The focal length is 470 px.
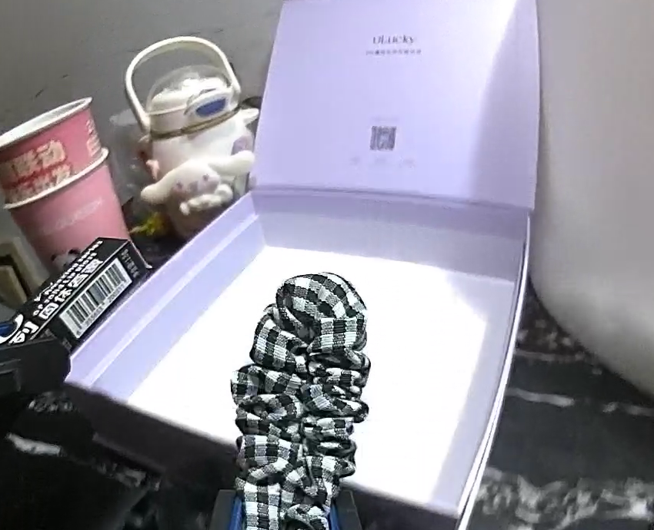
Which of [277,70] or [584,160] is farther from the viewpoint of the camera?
[277,70]

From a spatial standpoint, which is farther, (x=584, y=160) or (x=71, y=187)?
(x=71, y=187)

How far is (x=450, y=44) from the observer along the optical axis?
33.3cm

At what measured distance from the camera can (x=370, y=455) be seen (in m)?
0.23

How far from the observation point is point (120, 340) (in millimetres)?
273

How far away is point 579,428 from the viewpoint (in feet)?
0.73

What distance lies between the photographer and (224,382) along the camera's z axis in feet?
0.93

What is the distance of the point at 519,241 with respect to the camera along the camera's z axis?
31.2cm

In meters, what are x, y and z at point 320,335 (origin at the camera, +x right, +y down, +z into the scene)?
(-0.002, 0.017, 0.116)

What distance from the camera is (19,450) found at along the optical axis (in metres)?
0.26

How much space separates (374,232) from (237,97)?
0.543ft

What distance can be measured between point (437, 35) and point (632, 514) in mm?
343

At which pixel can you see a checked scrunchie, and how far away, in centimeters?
(305,394), 11.4 centimeters

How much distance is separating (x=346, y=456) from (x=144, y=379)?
22.6 centimetres

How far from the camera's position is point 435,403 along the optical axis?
9.75 inches

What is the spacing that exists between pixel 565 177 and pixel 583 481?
0.602 feet

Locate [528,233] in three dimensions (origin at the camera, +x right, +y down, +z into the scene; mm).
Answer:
(125, -25, 280)

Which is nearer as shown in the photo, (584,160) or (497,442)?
(497,442)
